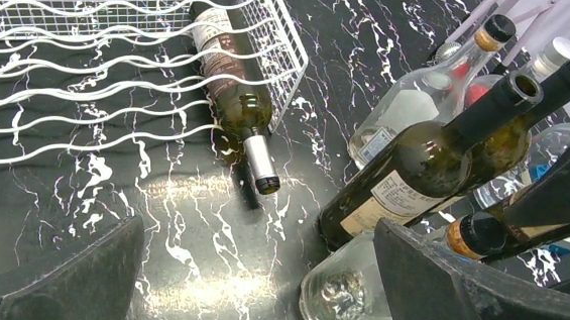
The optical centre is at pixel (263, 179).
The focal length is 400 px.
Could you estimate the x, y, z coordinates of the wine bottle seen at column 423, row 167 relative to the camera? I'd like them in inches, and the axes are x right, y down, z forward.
5.5, -0.4, 13.6
